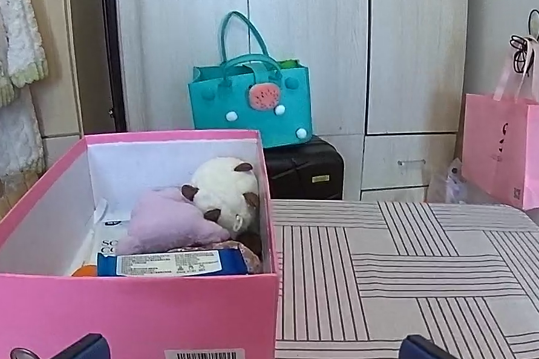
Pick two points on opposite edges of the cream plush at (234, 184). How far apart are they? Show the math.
Actual size ≈ 5.9 cm
Endpoints: (215, 209), (250, 164)
Size in pixels = √((250 − 215)² + (209 − 164)²) = 57 px
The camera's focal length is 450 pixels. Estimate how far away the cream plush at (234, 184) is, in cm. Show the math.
Depth = focal length × actual size ÷ size in pixels = 450 × 5.9 ÷ 57 = 46.6 cm
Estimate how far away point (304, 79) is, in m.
1.057
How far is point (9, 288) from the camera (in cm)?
24.5
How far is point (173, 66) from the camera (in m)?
1.160
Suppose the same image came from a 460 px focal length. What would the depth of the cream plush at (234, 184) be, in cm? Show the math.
Depth = focal length × actual size ÷ size in pixels = 460 × 5.9 ÷ 57 = 47.6 cm
